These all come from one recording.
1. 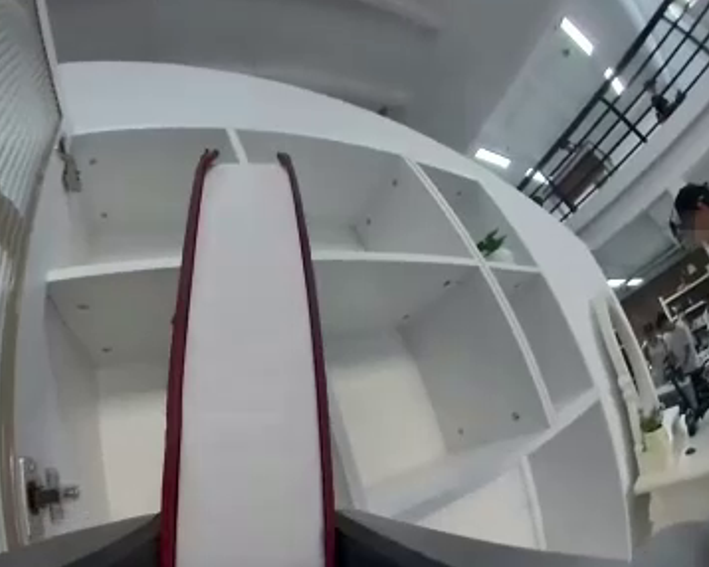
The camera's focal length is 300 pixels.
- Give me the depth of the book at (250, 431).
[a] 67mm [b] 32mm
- a
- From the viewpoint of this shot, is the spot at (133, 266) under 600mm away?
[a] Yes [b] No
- a
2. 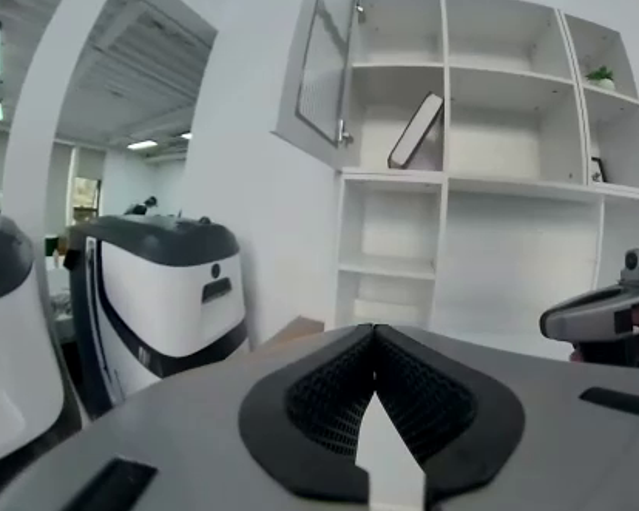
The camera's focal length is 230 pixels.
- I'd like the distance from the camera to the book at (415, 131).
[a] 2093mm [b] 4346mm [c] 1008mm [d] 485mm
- d
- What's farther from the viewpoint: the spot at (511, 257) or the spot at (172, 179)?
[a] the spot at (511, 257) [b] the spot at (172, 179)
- b
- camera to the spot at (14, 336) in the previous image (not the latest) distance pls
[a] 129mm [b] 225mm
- a
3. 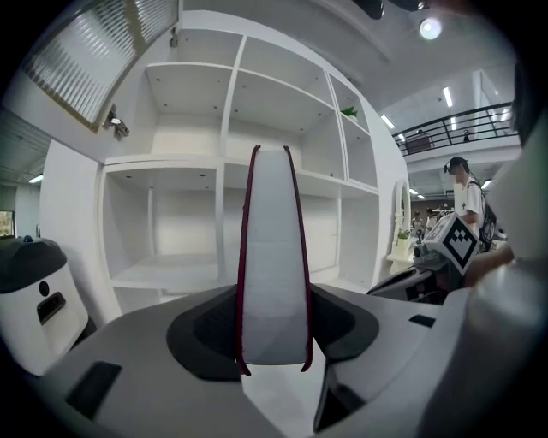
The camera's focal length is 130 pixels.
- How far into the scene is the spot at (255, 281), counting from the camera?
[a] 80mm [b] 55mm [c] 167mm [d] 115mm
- a
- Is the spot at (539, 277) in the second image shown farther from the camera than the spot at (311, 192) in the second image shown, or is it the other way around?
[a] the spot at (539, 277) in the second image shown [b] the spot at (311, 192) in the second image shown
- b
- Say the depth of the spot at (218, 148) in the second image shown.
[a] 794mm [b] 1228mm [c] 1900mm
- b
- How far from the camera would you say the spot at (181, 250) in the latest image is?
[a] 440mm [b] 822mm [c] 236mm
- a
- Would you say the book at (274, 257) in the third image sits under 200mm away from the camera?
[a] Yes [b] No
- a
